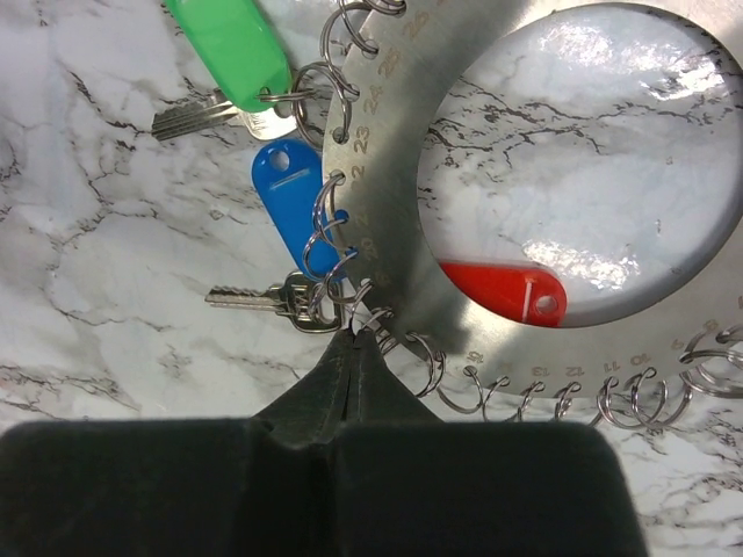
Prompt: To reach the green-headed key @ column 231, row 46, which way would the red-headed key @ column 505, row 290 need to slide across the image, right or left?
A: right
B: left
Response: B

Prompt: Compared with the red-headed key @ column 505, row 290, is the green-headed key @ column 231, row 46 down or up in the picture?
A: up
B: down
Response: A

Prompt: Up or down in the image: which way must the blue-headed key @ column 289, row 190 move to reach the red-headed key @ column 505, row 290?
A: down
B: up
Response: A

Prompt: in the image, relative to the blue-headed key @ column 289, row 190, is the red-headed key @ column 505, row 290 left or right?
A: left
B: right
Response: B

